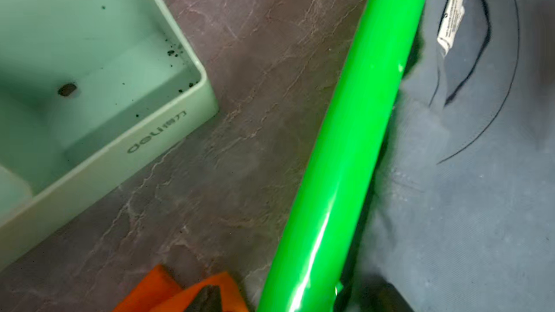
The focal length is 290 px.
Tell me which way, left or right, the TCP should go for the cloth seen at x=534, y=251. I'd say right.
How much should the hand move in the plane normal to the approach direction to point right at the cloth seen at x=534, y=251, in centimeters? It's 11.2 cm to the right and 2.0 cm down.
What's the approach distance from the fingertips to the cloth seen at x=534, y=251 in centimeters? Approximately 3.6 cm.
